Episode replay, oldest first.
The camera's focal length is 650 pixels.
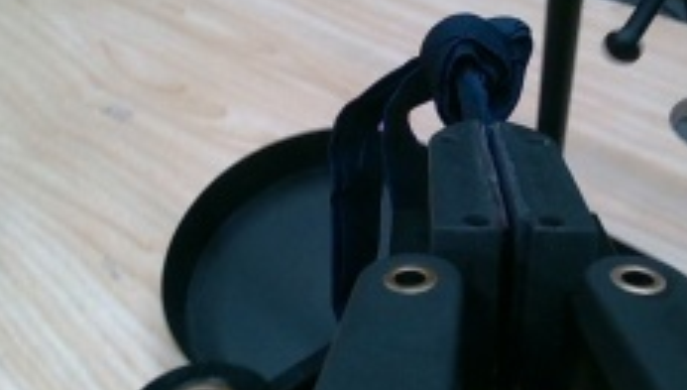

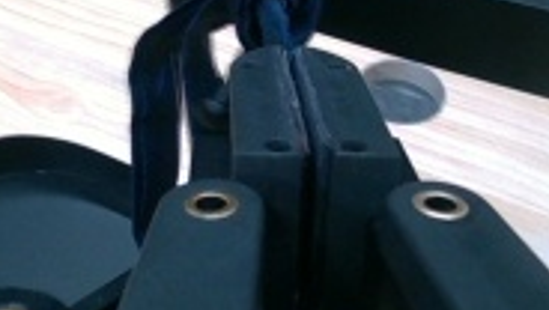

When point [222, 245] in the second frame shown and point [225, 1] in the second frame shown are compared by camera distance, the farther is point [225, 1] in the second frame shown.
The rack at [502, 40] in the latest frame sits 135 mm from the camera.
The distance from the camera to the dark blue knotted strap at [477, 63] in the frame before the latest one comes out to 131 mm.
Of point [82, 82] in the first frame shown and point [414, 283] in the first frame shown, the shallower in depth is point [414, 283] in the first frame shown.
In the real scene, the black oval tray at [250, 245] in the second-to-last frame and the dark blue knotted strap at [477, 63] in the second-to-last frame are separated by 232 mm, point to point.
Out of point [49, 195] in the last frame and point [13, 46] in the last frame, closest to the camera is point [49, 195] in the last frame.
